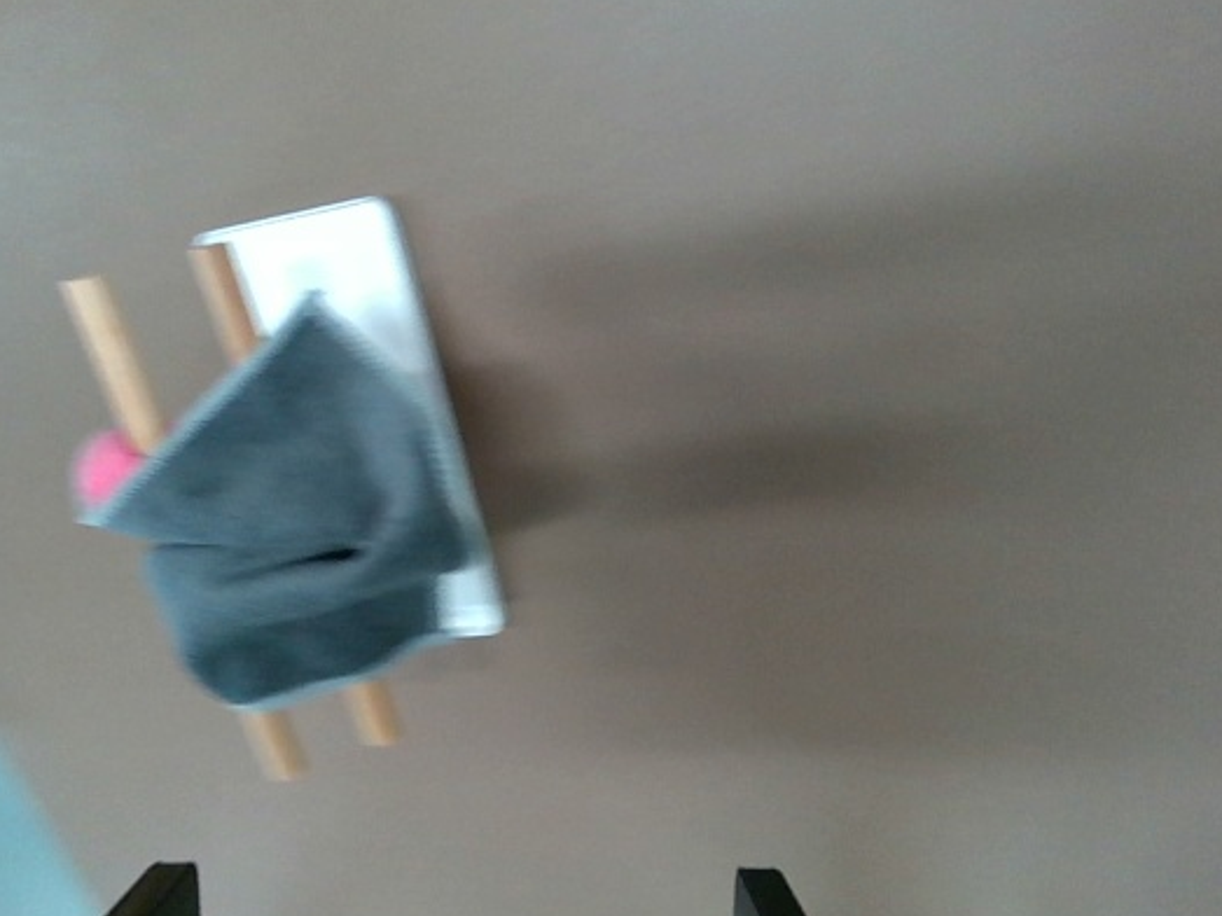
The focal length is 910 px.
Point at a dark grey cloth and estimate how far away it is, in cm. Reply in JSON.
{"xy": [300, 522], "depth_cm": 35.4}
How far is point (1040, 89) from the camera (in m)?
0.32
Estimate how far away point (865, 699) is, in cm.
46.1
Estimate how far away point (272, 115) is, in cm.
40.7
